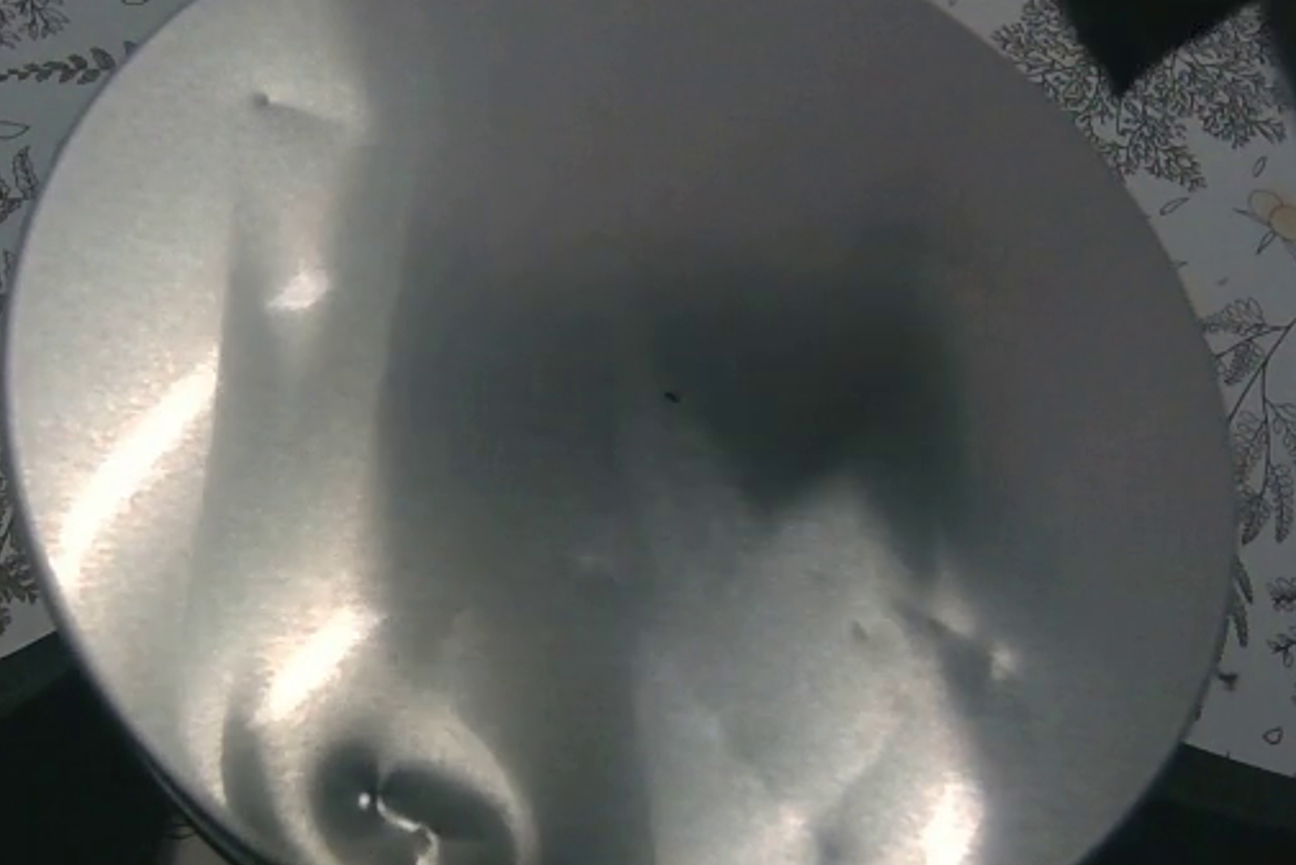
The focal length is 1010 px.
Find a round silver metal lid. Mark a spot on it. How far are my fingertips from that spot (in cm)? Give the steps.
Where the fingertips would meet: at (501, 606), depth ≈ 14.9 cm
Round silver metal lid: at (614, 411), depth ≈ 6.6 cm
Ahead = object depth − fingertip depth = 6.6 − 14.9 = -8.3 cm
Right of the fingertips ≈ 0.8 cm
Down from the fingertips ≈ -2.3 cm
Total distance = √(ahead² + right² + down²) = √((-8.3)² + 0.8² + (-2.3)²) = 8.6 cm
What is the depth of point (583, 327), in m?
0.067
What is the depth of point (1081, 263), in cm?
7.3
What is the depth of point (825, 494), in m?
0.065
